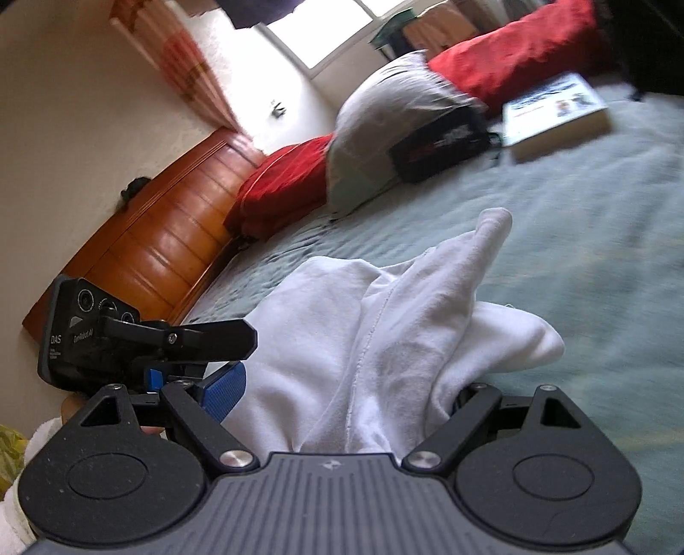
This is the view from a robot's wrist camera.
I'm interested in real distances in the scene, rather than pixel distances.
The direct distance between the point at <482, 417> and the point at <463, 170> works out to 20 inches.
The depth of the point at <254, 201> is 43 inches.
A straight line from the point at <169, 245> to the point at <254, 201> would be 19 inches long.
From the lens, the point at <411, 226> is about 19 inches away.
Measured from the camera, the closer of the point at <169, 245> and the point at <533, 195> is the point at <533, 195>.
Relative to the camera, the point at <463, 170> sits at a depth of 19 inches.
